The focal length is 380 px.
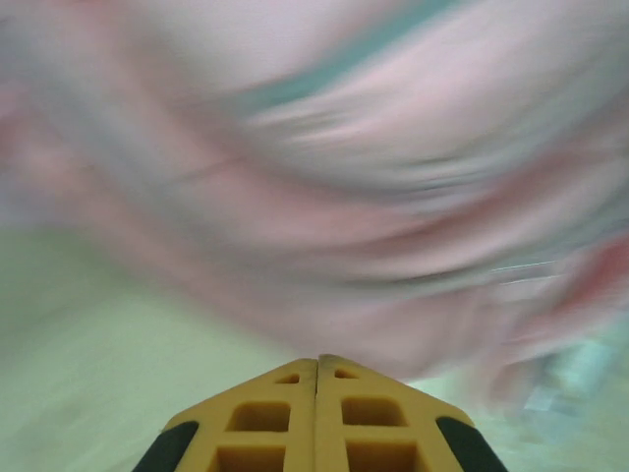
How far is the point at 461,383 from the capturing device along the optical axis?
24.4cm

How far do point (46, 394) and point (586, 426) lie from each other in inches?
13.17

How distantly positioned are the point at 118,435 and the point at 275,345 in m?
0.090

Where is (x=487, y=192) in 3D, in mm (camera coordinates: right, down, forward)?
(128, -30, 275)

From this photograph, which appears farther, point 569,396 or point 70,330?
point 569,396

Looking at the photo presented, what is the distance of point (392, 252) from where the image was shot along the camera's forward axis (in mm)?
248

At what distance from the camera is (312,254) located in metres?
0.234

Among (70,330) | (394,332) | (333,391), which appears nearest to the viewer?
(333,391)

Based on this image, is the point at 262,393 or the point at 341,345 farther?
the point at 341,345

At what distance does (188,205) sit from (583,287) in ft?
0.939

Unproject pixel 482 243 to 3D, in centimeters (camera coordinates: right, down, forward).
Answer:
(12.0, 0.7, 26.6)

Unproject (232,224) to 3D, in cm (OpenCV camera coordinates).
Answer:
(-4.6, -0.5, 22.5)

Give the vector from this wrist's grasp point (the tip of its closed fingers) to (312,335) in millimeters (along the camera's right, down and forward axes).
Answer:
(0, 26, 132)

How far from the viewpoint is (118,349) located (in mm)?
198

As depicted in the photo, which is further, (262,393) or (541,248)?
(541,248)

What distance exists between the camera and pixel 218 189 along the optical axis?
226 mm

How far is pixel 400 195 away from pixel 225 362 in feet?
0.496

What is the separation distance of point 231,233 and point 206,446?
172 millimetres

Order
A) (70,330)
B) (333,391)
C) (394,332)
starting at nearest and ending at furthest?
(333,391) → (70,330) → (394,332)

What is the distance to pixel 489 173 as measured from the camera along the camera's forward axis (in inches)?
10.81

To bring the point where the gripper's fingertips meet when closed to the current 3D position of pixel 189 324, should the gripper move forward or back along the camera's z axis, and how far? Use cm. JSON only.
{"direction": "forward", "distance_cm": 11.6}

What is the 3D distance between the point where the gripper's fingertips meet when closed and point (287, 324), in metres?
0.131

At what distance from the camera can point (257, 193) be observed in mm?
231

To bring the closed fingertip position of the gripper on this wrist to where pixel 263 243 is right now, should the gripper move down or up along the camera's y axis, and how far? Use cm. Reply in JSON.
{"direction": "up", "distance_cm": 2.8}

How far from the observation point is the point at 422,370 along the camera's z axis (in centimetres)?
23.9

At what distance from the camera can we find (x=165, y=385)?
0.201m

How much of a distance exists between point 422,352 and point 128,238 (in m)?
0.188
